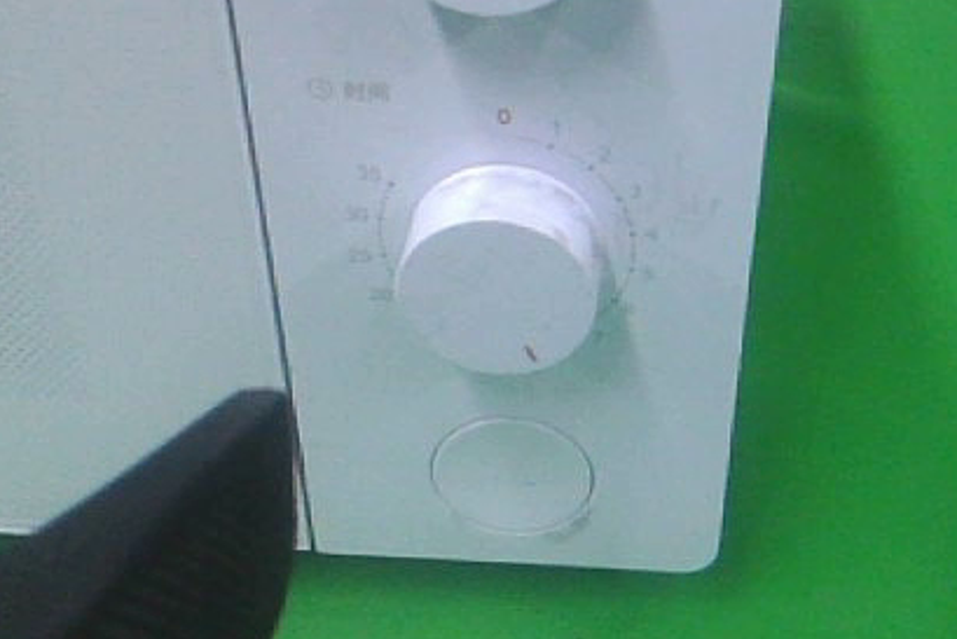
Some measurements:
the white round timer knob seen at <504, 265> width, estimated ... 0.036 metres.
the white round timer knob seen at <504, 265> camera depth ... 0.204 metres.
